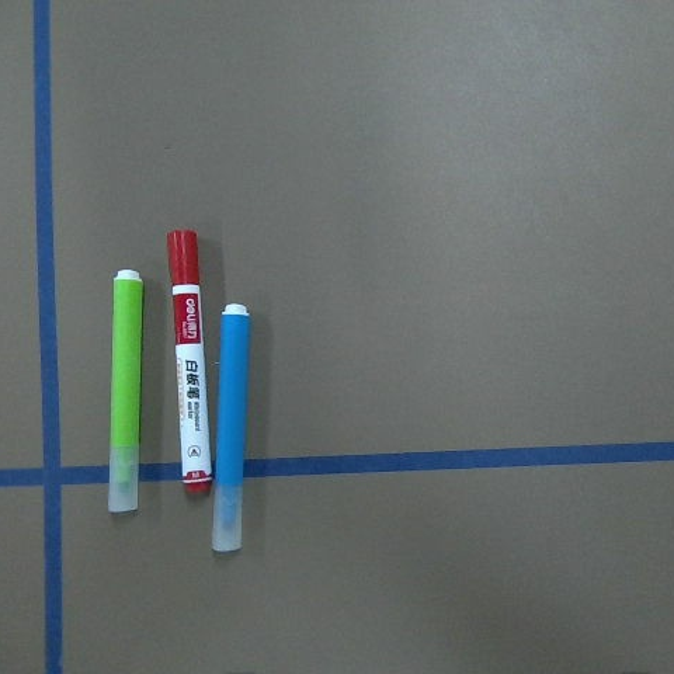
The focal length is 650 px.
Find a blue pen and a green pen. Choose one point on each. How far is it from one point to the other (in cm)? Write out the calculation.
Blue pen: pixel (235, 319), depth ≈ 35.5 cm
Green pen: pixel (127, 284), depth ≈ 36.2 cm
Gap in the image plane ≈ 6.5 cm
Depth gap = 36.2 - 35.5 = 0.7 cm
Total distance = sqrt(gap in the image plane^2 + depth gap^2) = sqrt(6.5^2 + 0.7^2) = 6.5 cm
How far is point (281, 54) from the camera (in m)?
0.377
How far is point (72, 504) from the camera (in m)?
0.366
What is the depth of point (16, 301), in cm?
37.6
